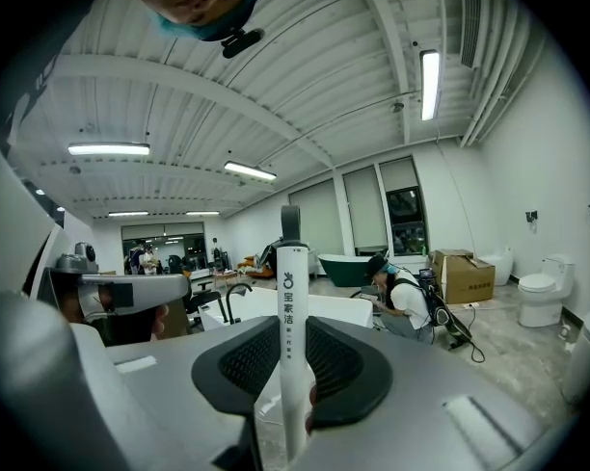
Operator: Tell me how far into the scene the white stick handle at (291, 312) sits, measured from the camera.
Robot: 9 cm
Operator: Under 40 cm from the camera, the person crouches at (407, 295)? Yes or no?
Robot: no
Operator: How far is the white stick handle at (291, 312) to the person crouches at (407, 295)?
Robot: 120 cm
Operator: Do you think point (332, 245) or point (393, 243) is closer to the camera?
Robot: point (393, 243)
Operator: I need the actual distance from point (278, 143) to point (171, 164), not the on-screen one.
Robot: 203 cm
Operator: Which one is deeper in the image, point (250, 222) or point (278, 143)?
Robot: point (250, 222)
